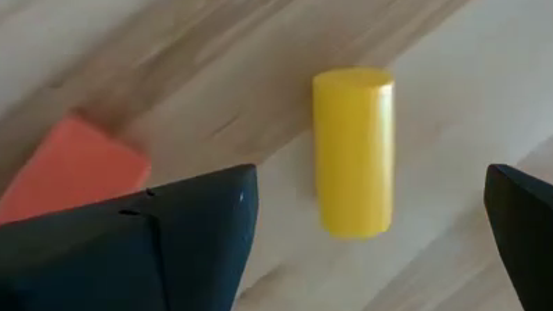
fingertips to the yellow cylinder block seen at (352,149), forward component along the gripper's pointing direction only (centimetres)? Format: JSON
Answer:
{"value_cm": 5.1}
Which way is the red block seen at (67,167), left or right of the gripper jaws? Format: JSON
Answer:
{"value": "left"}
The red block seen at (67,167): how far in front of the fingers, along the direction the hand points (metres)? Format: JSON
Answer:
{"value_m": 0.022}
